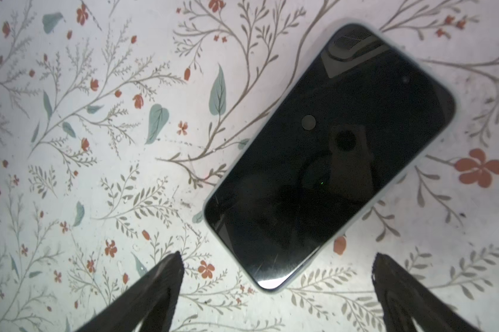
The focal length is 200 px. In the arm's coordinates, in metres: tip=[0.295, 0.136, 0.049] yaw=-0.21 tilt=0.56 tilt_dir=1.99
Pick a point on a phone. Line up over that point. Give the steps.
Phone: at (367, 108)
Where the gripper would land: (295, 237)
Offset right in the image: about 0.041 m
Offset up in the image: about 0.072 m
Image right, in the arm's axes = (cos(yaw), sin(yaw)) = (cos(-0.21), sin(-0.21)) = (0.978, -0.208)
Image up, in the arm's axes = (-sin(yaw), cos(yaw)) = (0.208, 0.978)
Move = offset right * image right + offset up * image up = 0.041 * (0.978, -0.208) + 0.072 * (0.208, 0.978) = (0.055, 0.062) m
New position = tip + move = (0.295, 0.136) + (0.055, 0.062) = (0.350, 0.198) m
Distance to move = sqrt(0.055^2 + 0.062^2) = 0.083 m
Already lined up (within 0.02 m)? 0.083 >= 0.02, so no
